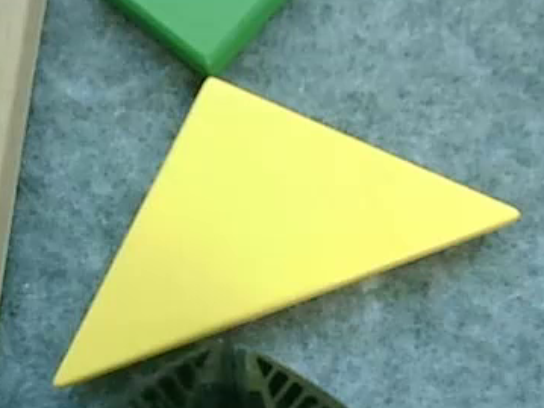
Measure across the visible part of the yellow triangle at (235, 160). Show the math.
Physical size ~ 4.8 cm
Opposite edges: (206, 80), (289, 305)
Size in pixels = sqrt((289 - 206)**2 + (305 - 80)**2) = 240 px
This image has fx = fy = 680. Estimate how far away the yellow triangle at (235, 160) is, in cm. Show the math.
Depth = focal length * physical size / size in pixels = 680 * 4.8 / 240 = 13.6 cm
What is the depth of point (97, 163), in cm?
14.4
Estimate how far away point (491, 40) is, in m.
0.149
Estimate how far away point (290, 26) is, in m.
0.149
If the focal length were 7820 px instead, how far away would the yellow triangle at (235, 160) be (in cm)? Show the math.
Depth = focal length * physical size / size in pixels = 7820 * 4.8 / 240 = 156.4 cm
